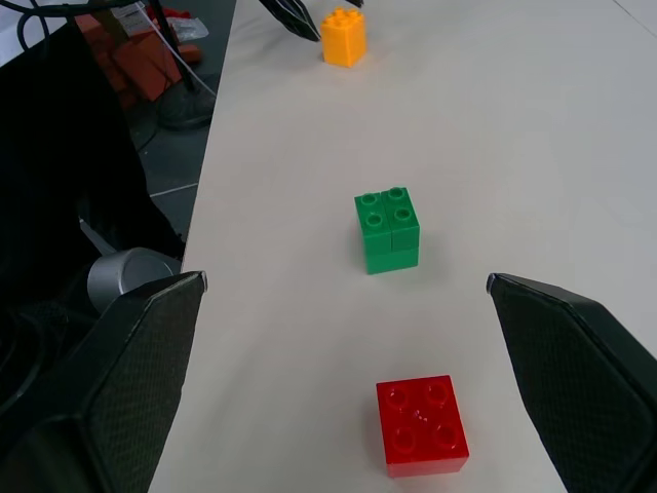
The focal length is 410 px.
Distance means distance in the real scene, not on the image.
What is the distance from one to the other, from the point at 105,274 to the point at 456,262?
34.3cm

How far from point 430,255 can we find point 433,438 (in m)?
0.116

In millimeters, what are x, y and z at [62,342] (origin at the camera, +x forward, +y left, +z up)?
(326, 212, -78)

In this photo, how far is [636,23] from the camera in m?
0.370

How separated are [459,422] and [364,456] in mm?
49

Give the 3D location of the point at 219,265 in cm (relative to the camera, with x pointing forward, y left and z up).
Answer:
(25.9, 6.6, -1.2)

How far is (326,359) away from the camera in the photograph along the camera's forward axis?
0.680 ft

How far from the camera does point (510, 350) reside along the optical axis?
0.093 metres

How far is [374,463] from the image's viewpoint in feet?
0.572

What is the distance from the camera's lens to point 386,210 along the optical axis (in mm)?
217

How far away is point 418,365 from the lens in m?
0.198

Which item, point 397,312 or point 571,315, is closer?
point 571,315

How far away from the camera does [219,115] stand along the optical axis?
37.5 centimetres

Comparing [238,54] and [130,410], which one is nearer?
[130,410]

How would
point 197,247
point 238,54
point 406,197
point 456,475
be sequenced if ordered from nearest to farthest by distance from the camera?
1. point 456,475
2. point 406,197
3. point 197,247
4. point 238,54

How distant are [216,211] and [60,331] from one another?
0.171 meters

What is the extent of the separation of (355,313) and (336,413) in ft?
0.181

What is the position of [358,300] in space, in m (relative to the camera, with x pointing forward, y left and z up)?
(0.229, -0.020, -0.031)

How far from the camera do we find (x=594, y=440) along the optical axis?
6.4 cm

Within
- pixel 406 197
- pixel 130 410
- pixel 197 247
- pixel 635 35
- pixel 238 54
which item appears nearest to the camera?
pixel 130 410

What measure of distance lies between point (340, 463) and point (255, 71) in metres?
0.375

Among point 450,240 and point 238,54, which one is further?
point 238,54

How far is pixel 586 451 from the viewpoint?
0.066 m
